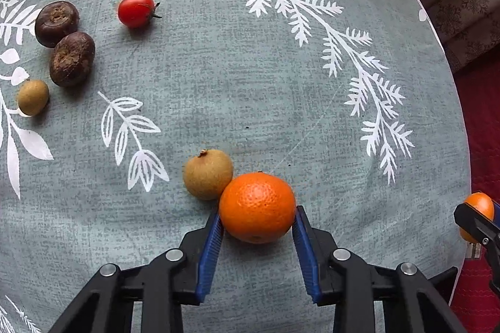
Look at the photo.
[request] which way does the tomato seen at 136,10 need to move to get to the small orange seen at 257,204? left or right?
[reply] Right
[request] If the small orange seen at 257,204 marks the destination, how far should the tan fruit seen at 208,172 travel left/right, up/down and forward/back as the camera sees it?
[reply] Right: 26mm, down: 13mm and back: 18mm
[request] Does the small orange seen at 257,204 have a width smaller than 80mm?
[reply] Yes
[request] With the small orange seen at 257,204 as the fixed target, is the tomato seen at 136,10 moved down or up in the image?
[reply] Down
